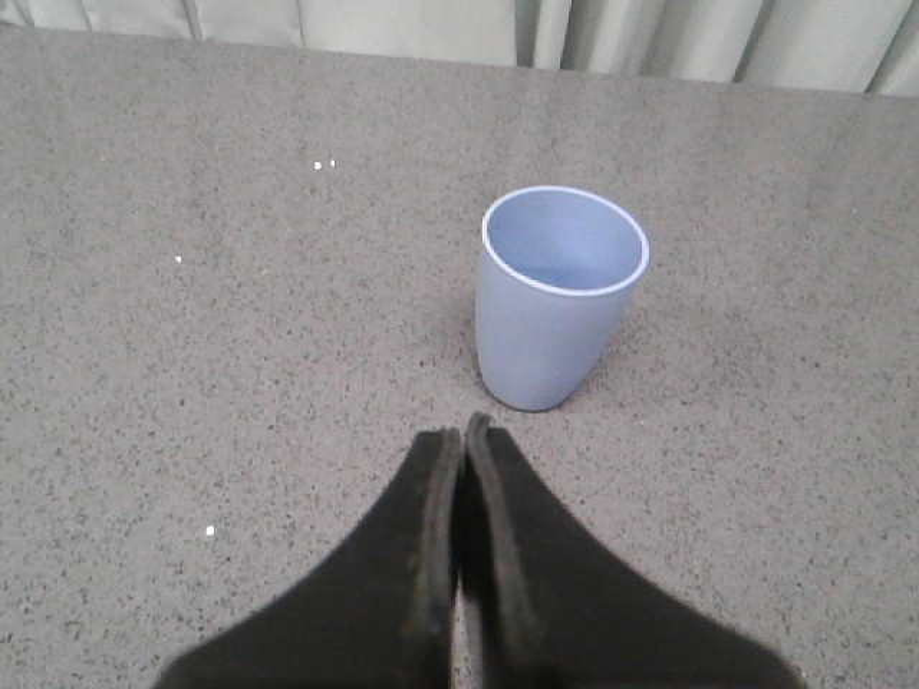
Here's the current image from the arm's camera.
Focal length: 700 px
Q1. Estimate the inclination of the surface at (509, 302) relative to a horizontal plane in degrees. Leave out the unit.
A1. 83

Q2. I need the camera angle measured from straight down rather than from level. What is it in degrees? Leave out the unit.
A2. 42

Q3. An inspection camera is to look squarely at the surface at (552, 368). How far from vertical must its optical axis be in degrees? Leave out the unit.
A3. 81

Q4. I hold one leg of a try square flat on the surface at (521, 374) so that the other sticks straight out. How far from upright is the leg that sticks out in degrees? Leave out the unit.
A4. 81

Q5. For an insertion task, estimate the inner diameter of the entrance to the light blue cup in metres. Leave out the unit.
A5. 0.074

